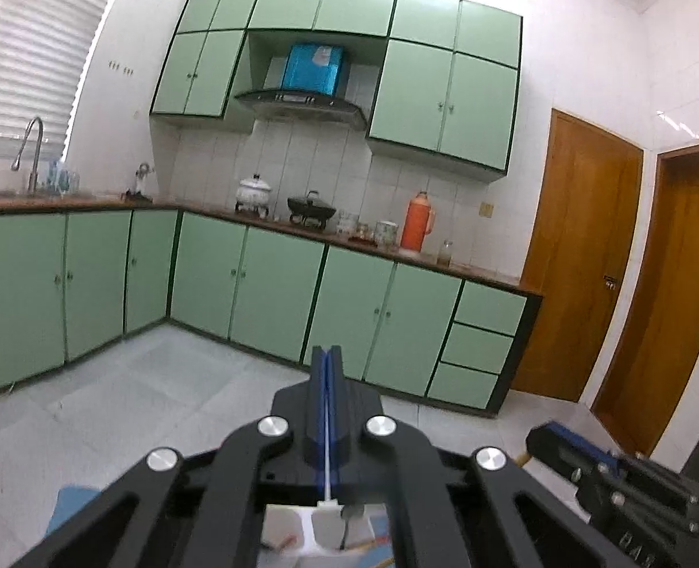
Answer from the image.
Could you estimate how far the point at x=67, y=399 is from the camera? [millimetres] About 1063 millimetres.
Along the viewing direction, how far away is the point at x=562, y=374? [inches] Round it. I'd say 90 inches.
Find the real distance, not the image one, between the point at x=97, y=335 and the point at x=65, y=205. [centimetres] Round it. Estimated: 70 centimetres.
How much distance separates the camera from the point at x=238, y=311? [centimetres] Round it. Approximately 199 centimetres.
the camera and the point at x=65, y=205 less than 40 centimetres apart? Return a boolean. False
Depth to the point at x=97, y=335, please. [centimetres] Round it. 143 centimetres or so.
